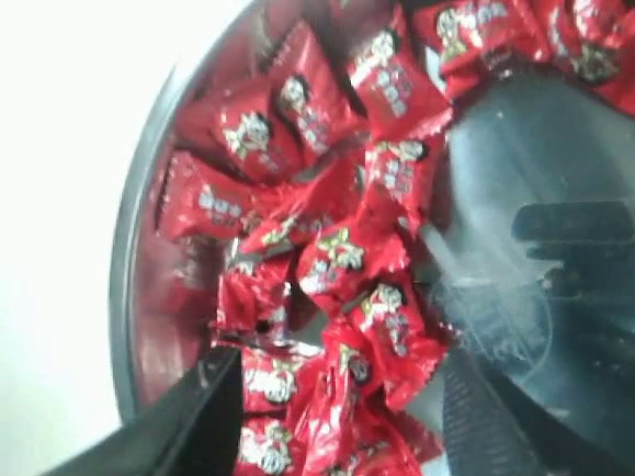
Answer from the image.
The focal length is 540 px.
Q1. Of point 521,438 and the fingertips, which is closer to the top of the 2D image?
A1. The fingertips

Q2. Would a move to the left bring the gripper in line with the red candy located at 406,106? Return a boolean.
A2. False

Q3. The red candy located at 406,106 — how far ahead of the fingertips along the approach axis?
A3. ~2.7 in

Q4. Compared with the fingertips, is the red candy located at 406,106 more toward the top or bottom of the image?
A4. Top

